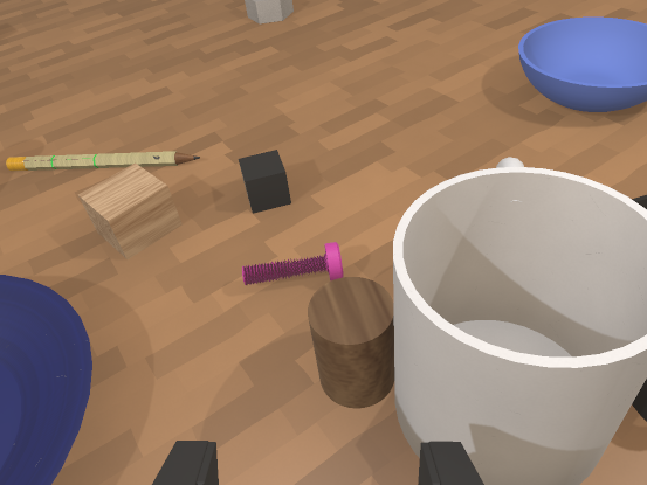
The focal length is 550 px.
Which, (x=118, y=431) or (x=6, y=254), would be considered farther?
(x=6, y=254)

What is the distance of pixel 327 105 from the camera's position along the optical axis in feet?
1.29

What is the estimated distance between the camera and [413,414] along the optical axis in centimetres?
18.8

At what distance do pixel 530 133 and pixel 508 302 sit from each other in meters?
0.16

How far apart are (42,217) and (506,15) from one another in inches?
15.71

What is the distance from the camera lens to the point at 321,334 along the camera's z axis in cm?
19.4

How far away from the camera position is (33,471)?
198 millimetres

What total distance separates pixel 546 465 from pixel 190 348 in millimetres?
154

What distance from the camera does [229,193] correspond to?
33.0cm

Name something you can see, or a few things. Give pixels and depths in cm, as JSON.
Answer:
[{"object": "bolt", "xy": [297, 267], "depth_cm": 26.4}, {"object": "bowl", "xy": [600, 62], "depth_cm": 38.3}, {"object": "cube", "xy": [265, 181], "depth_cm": 30.2}, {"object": "block", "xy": [131, 209], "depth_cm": 28.4}, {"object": "cylinder", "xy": [353, 340], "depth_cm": 19.1}, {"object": "mug", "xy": [536, 298], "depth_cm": 22.1}]

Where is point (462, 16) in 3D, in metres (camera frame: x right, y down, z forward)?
(0.121, -0.197, 0.478)

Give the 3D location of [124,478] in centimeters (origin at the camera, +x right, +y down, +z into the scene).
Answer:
(-7.6, 9.0, 20.8)

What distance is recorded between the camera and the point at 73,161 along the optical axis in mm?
359

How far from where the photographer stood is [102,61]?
1.599 feet

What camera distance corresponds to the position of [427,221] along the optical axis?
7.31 inches

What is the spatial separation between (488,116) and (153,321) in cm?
24.7

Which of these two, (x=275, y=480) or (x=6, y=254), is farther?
(x=6, y=254)

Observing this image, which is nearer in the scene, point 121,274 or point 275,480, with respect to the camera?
point 275,480
